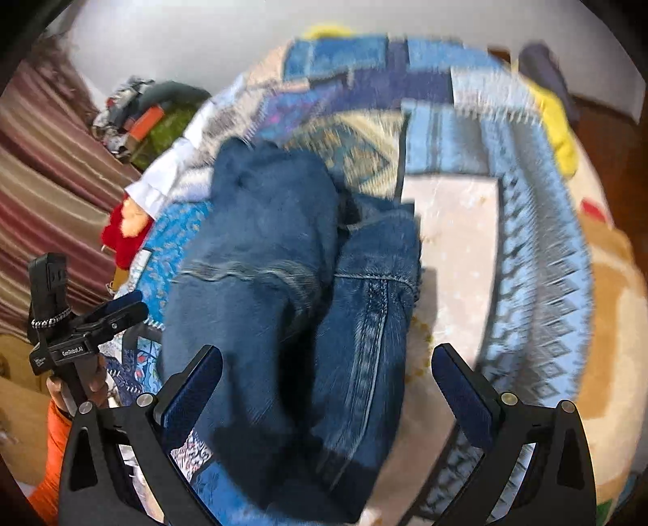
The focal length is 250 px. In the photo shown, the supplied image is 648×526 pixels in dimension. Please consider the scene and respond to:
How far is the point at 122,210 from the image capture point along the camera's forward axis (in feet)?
1.79

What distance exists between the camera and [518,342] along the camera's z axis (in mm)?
130

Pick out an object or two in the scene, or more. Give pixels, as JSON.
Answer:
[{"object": "denim garment", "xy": [292, 284]}]

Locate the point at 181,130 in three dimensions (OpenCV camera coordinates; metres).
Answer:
(-0.953, -0.936, 1.227)

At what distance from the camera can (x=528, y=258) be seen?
14.0 cm

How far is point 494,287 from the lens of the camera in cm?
15.3

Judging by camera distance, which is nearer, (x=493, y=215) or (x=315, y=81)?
(x=493, y=215)

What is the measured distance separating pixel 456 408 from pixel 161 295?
1.573 ft

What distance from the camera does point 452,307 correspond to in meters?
0.17

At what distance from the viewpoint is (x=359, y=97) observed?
0.984 feet

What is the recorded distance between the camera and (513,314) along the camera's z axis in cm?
13.8

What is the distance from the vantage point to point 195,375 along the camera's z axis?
0.08 meters

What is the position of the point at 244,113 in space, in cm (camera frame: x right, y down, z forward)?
(-19.9, -38.6, 48.7)

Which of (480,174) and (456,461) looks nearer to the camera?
(456,461)

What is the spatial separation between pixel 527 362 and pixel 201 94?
6.257 feet

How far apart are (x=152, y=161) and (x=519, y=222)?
185.3 centimetres

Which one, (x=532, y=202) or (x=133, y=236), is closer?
(x=532, y=202)

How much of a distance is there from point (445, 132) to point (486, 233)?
0.13 meters
